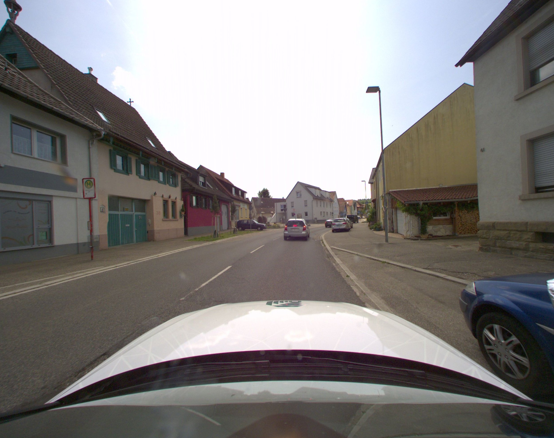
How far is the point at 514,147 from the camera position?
21.0ft

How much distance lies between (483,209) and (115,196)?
1742 centimetres

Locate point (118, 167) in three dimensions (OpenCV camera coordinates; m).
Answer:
(-9.44, -3.01, 13.03)

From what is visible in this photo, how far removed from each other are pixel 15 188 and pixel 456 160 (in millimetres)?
24399

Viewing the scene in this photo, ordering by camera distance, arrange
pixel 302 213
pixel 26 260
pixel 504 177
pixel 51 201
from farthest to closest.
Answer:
pixel 302 213 > pixel 51 201 > pixel 26 260 > pixel 504 177

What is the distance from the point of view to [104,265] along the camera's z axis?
740 centimetres

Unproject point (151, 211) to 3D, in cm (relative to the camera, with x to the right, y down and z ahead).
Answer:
(-892, -53, 1550)

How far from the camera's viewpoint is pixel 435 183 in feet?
53.8

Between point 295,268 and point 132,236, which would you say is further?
point 132,236

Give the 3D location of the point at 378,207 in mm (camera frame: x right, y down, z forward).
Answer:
(12675, -1357, 26707)

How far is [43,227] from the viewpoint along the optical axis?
8.90 meters

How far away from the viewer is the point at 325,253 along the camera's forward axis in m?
9.71

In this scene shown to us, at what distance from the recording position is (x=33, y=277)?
6.05 m

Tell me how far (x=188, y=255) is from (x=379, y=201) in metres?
20.3

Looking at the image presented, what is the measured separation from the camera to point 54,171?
9.22 m

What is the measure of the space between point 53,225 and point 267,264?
30.5 feet

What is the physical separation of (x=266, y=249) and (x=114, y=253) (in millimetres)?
7086

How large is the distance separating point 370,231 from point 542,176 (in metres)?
13.7

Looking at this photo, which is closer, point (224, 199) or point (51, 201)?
point (51, 201)

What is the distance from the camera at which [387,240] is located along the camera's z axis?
1122 centimetres

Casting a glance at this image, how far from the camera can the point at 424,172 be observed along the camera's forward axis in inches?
655

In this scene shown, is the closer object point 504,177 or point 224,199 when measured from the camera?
point 504,177

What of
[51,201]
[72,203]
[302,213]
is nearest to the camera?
[51,201]
